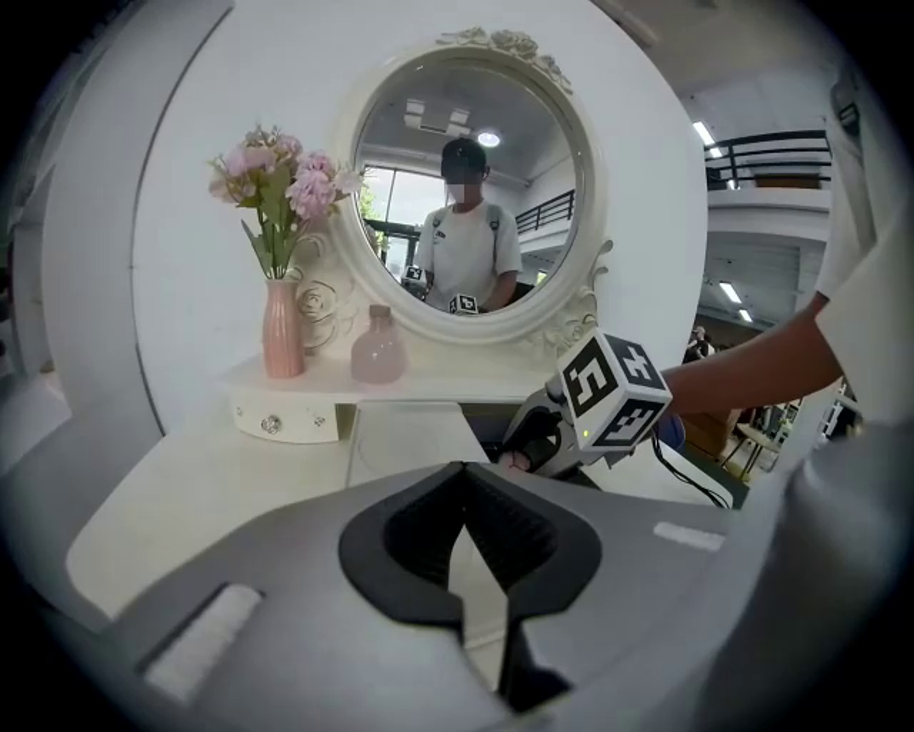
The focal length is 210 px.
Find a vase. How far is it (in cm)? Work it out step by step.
Position in the image: (379, 355)
Opposite edges: (353, 344), (402, 344)
Span in the image = 402 − 353 = 49 px
Physical span ≈ 7.2 cm
Distance = focal length × physical span / span in the image = 210 × 7.2 / 49 = 30.9 cm
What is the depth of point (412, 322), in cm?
34.6
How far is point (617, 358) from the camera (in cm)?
14.7
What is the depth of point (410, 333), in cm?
36.2
